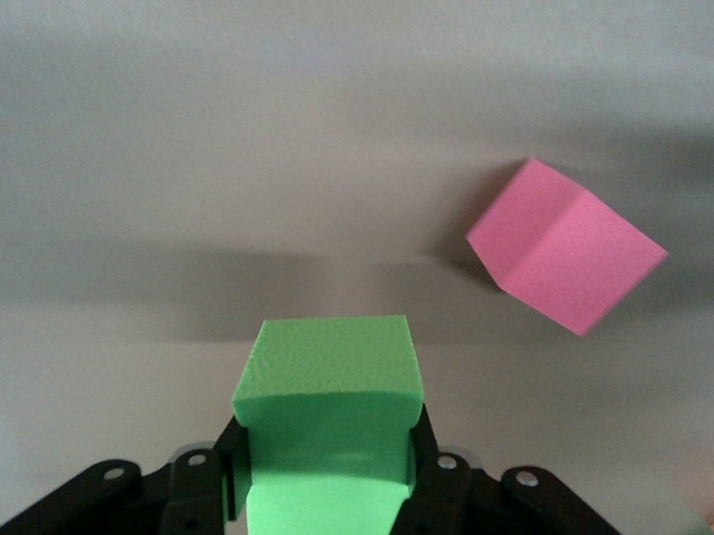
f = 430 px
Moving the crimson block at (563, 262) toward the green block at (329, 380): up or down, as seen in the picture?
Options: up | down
down
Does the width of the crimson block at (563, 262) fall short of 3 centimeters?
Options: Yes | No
No
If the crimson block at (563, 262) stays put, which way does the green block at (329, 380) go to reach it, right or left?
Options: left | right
right
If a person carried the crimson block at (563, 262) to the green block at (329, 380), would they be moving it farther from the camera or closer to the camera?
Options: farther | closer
closer
